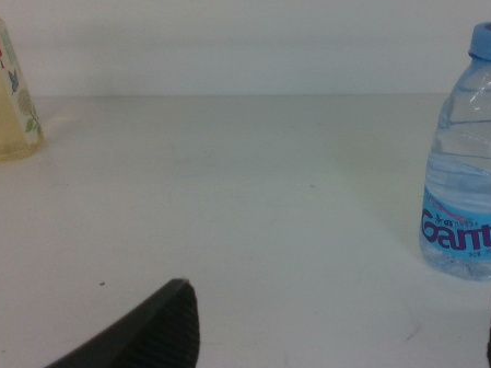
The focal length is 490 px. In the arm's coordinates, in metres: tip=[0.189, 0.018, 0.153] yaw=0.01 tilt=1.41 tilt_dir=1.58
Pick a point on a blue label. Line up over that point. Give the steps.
Blue label: at (475, 236)
Going straight down, the gripper lands: below the picture
Gap right in the picture ≈ 0.089 m
Gap up in the picture ≈ 0.169 m
Picture right, in the arm's axes = (cos(yaw), sin(yaw)) = (cos(0.01), sin(0.01)) = (1.000, 0.010)
Picture up, in the arm's axes = (-sin(yaw), cos(yaw)) = (-0.010, 1.000)
Move = gap right * picture right + gap up * picture up = 0.089 * (1.000, 0.010) + 0.169 * (-0.010, 1.000) = (0.087, 0.170) m
Target = tip + move = (0.189, 0.018) + (0.087, 0.170) = (0.276, 0.188) m
Distance to move = sqrt(0.087^2 + 0.170^2) = 0.191 m
Lined up already (within 0.02 m)? 0.191 >= 0.02, so no
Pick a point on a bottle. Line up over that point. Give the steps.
Bottle: at (481, 152)
Going straight down, the gripper lands: below the picture
Gap right in the picture ≈ 0.087 m
Gap up in the picture ≈ 0.174 m
Picture right, in the arm's axes = (cos(yaw), sin(yaw)) = (cos(0.01), sin(0.01)) = (1.000, 0.010)
Picture up, in the arm's axes = (-sin(yaw), cos(yaw)) = (-0.010, 1.000)
Move = gap right * picture right + gap up * picture up = 0.087 * (1.000, 0.010) + 0.174 * (-0.010, 1.000) = (0.085, 0.175) m
Target = tip + move = (0.189, 0.018) + (0.085, 0.175) = (0.274, 0.193) m
Distance to move = sqrt(0.085^2 + 0.175^2) = 0.195 m
Lined up already (within 0.02 m)? 0.195 >= 0.02, so no
